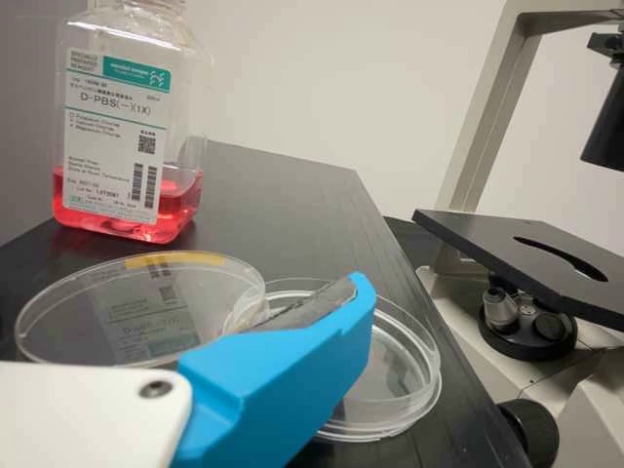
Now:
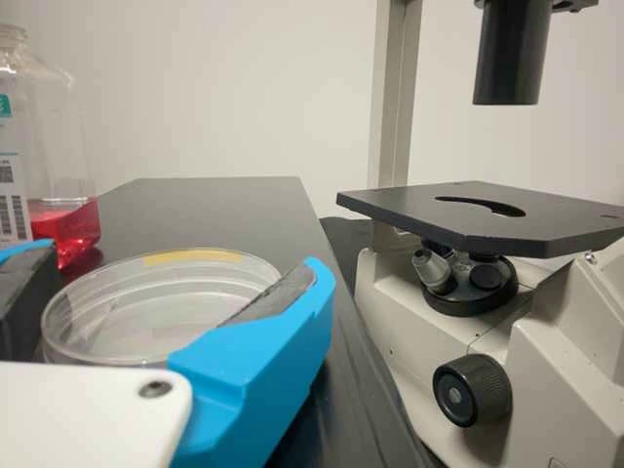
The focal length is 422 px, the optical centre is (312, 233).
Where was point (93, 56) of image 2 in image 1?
hidden
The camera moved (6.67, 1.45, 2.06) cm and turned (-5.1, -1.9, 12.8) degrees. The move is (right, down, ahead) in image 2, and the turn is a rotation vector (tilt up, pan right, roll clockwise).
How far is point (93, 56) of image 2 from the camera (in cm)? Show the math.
Same point in image 1: hidden, so can't triangulate
Depth ≈ 86.4 cm
